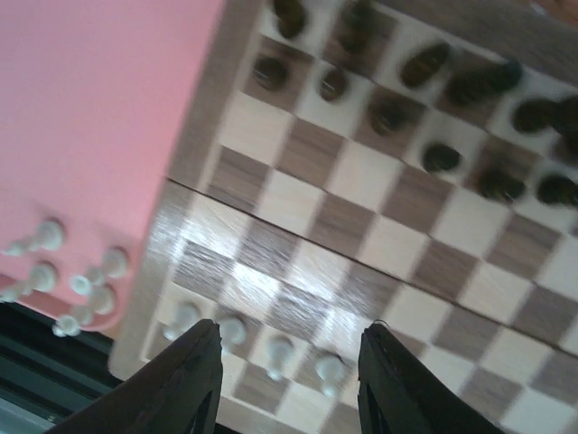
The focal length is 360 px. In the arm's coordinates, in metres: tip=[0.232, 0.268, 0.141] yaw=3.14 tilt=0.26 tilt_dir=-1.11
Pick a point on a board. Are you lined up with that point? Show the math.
Board: pixel (397, 244)
Spot straight below the gripper: (316, 236)
Gap right in the picture ≈ 0.044 m
Gap up in the picture ≈ -0.003 m
Picture right, in the arm's axes = (cos(yaw), sin(yaw)) = (cos(3.14), sin(3.14)) = (-1.000, 0.002)
Picture up, in the arm's axes = (-sin(yaw), cos(yaw)) = (-0.002, -1.000)
Move = gap right × picture right + gap up × picture up = 0.044 × (-1.000, 0.002) + (-0.003) × (-0.002, -1.000) = (-0.044, 0.003) m
Target = tip + move = (0.232, 0.268) + (-0.044, 0.003) = (0.188, 0.271) m
Length of the move = √((-0.044)² + 0.003²) = 0.044 m
Lined up (within 0.02 m)? 0.044 ≥ 0.02, so no
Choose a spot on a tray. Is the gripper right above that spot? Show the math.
Tray: pixel (99, 108)
Spot straight below the gripper: (316, 236)
Gap right in the picture ≈ -0.135 m
Gap up in the picture ≈ 0.071 m
Picture right, in the arm's axes = (cos(yaw), sin(yaw)) = (cos(3.14), sin(3.14)) = (-1.000, 0.002)
Picture up, in the arm's axes = (-sin(yaw), cos(yaw)) = (-0.002, -1.000)
Move = gap right × picture right + gap up × picture up = -0.135 × (-1.000, 0.002) + 0.071 × (-0.002, -1.000) = (0.135, -0.071) m
Target = tip + move = (0.232, 0.268) + (0.135, -0.071) = (0.367, 0.197) m
Length of the move = √(0.135² + (-0.071)²) = 0.153 m
Lined up (within 0.02 m)? 0.153 ≥ 0.02, so no
